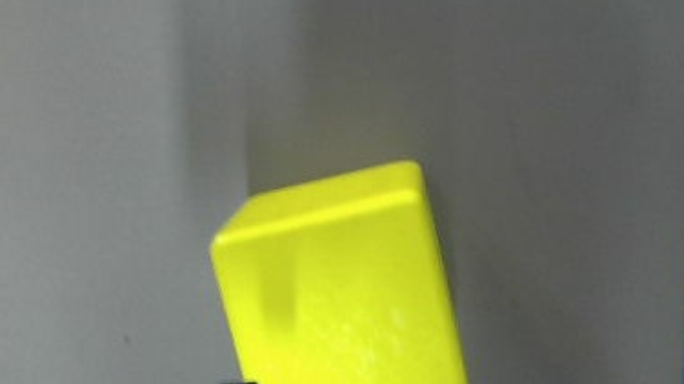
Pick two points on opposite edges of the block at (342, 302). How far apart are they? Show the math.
True size ≈ 4.9 cm
Endpoints: (229, 330), (447, 277)
Apparent size = √((447 - 229)² + (330 - 277)²) = 224 px
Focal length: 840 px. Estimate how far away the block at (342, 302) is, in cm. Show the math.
Depth = focal length × true size / apparent size = 840 × 4.9 / 224 = 18.4 cm
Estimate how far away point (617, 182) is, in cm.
23.2
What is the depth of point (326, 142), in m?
0.230
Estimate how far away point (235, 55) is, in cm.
22.6
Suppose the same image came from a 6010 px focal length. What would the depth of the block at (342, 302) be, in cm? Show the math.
Depth = focal length × true size / apparent size = 6010 × 4.9 / 224 = 131.5 cm
